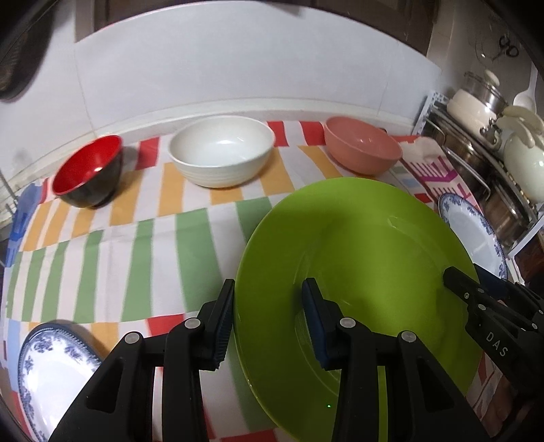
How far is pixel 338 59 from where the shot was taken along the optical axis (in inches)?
9.84

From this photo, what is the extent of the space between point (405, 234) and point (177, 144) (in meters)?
0.260

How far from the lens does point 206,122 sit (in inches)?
9.45

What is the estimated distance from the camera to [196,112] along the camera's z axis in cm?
27.6

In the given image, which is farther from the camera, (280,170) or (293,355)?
(280,170)

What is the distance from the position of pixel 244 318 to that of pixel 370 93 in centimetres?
43.5

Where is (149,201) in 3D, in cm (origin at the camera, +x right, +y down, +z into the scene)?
(-13.9, -3.4, 21.3)

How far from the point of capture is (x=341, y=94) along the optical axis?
308mm

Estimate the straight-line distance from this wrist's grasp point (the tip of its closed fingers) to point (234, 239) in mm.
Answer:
72

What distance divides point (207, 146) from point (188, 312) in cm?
20.4

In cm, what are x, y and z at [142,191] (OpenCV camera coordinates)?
(-15.7, -4.8, 22.1)

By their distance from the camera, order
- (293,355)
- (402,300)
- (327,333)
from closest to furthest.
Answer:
(327,333), (293,355), (402,300)

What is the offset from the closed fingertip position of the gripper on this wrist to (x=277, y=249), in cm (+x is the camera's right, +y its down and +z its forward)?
(0.5, -2.3, -0.1)

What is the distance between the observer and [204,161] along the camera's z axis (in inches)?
9.58

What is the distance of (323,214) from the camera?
0.157m

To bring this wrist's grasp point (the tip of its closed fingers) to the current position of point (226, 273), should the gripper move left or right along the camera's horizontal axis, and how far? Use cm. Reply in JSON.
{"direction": "left", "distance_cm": 3.5}

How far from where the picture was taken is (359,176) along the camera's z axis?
0.271 m

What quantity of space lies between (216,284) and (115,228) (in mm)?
136

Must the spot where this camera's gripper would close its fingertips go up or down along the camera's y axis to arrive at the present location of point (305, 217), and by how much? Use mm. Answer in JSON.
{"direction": "up", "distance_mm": 45}

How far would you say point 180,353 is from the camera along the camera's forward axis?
2.30 inches

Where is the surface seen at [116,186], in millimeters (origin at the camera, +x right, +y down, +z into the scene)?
(-192, -56, 206)

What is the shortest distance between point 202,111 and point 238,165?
17.6 centimetres

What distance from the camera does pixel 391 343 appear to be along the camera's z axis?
0.067 m

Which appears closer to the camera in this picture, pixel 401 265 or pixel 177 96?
pixel 401 265

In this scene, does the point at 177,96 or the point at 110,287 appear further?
the point at 177,96

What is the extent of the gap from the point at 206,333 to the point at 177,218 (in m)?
0.153

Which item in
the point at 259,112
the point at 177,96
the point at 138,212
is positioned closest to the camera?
the point at 138,212
